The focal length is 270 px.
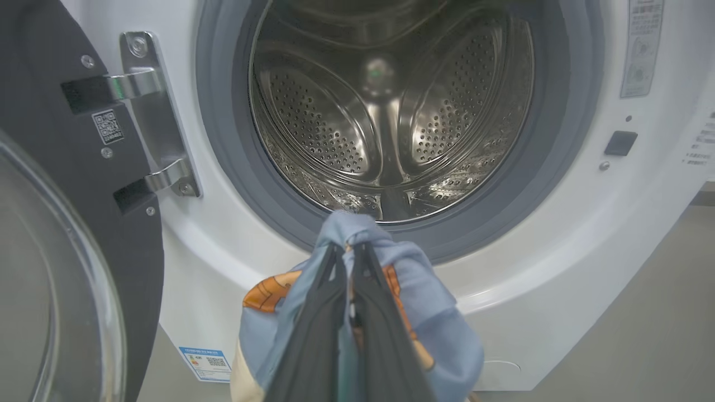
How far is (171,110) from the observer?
0.751 feet

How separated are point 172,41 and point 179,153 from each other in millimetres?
93

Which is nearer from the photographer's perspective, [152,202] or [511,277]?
[152,202]

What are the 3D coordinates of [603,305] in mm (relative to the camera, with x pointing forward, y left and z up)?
(330, -309, -139)

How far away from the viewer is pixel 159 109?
0.738 ft

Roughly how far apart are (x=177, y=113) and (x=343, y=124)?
0.377 metres

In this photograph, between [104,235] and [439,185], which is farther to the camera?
[439,185]

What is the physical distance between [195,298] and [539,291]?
407 mm

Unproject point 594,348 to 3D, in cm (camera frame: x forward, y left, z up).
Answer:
(52.6, -47.8, -30.9)

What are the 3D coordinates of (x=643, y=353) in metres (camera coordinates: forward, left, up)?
(0.517, -0.581, -0.321)

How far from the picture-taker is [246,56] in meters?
0.229

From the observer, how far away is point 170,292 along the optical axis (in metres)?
0.327

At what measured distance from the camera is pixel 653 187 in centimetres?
23.9

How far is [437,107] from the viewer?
21.56 inches

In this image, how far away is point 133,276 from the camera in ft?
0.682

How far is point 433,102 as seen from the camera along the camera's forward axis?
0.539 meters

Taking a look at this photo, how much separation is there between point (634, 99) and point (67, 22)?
40.3cm

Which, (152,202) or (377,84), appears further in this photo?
(377,84)

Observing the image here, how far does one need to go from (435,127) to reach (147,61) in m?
0.493

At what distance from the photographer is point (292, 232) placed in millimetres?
302

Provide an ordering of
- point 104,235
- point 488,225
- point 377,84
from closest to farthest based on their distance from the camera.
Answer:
point 104,235 → point 488,225 → point 377,84

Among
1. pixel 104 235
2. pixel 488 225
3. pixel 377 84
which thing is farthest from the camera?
pixel 377 84

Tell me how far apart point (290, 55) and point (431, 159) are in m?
0.354
